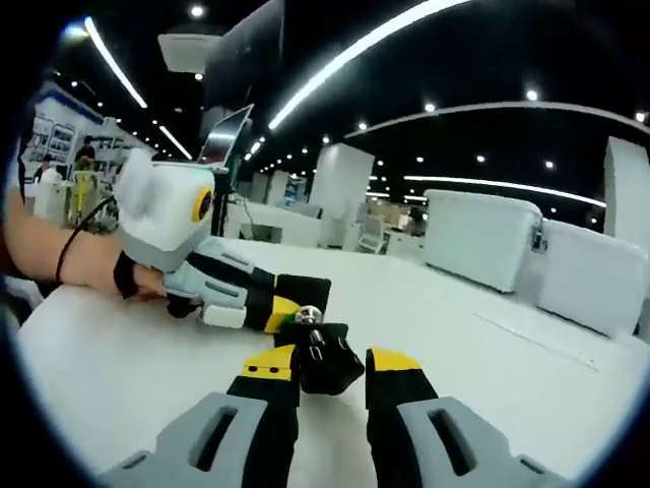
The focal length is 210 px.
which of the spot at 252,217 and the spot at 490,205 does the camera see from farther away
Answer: The spot at 252,217 is the more distant one.
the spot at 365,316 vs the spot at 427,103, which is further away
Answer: The spot at 427,103 is the more distant one.
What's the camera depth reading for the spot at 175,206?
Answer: The depth is 105 mm.
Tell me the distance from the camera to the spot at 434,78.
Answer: Approximately 1990 mm.
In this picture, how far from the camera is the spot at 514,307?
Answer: Somewhere near 383 mm.
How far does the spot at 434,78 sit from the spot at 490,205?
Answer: My estimate is 2720 mm.
